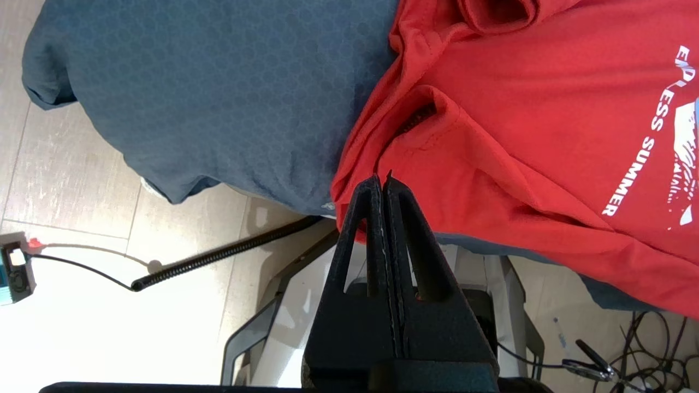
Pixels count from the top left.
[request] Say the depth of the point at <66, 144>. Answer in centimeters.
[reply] It's roughly 65.8 centimeters from the lens.
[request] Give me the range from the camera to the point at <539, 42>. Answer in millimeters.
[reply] The point at <539, 42> sits about 217 millimeters away.
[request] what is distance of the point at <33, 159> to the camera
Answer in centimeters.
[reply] Maybe 64.6 centimeters.
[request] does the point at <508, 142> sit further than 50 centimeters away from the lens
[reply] no
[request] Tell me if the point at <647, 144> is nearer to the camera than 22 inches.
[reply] yes
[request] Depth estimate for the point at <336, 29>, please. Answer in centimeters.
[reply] The depth is 18.8 centimeters.
